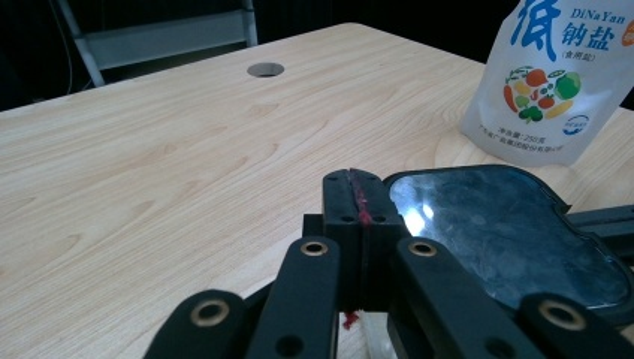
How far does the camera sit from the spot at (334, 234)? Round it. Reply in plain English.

The spot at (334, 234) sits 8 cm from the camera.

